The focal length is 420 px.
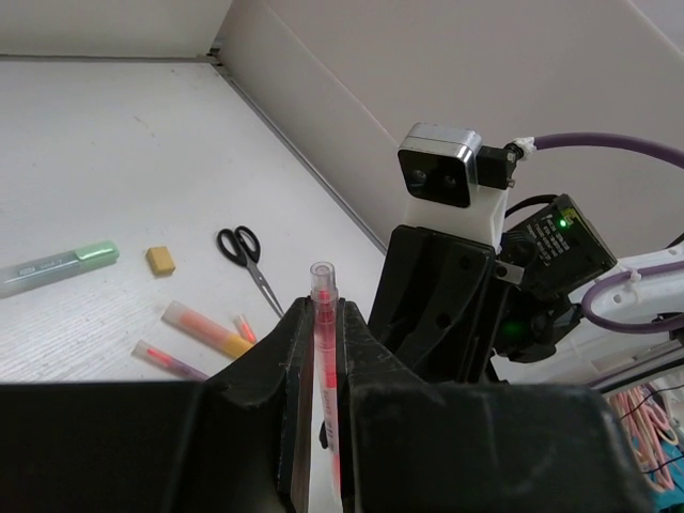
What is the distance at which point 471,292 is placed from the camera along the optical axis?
8.45 inches

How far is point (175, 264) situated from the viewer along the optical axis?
0.518m

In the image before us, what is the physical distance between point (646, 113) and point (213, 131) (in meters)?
0.683

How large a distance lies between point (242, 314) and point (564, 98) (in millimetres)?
588

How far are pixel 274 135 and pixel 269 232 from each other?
26.7 cm

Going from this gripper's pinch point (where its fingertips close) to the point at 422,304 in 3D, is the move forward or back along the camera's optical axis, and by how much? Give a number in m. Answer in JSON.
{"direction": "forward", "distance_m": 0.079}

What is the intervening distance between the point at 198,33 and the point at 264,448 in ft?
2.952

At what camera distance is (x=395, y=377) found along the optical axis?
8.0cm

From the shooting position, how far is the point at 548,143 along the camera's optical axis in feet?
0.739

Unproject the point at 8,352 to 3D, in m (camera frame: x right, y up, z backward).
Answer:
(-0.295, -0.079, -0.362)

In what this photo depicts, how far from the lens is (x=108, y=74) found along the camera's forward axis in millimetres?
637

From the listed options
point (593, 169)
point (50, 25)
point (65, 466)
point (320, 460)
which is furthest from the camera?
point (593, 169)

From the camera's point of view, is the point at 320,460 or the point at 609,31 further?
the point at 609,31

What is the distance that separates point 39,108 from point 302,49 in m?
0.472

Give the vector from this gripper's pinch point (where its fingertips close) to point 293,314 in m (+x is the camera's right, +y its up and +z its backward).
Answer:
(-0.010, 0.000, 0.023)

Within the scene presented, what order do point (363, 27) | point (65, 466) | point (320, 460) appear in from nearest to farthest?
point (65, 466) → point (320, 460) → point (363, 27)

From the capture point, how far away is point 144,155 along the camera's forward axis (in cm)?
58.8

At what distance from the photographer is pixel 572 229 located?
268 mm

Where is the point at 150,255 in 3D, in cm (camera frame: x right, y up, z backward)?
(-23.2, 0.8, -49.5)

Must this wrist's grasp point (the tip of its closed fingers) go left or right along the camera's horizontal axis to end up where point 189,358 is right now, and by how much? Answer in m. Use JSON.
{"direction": "left", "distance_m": 0.166}

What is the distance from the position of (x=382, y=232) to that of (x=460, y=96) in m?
0.304

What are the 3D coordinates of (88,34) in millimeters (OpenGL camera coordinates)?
(-384, 340, -617)

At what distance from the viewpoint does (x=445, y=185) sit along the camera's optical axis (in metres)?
0.235

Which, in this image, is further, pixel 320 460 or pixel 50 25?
pixel 50 25

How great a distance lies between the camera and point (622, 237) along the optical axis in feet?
2.308

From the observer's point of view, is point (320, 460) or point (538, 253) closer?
point (538, 253)

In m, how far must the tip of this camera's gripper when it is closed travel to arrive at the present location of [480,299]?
0.109
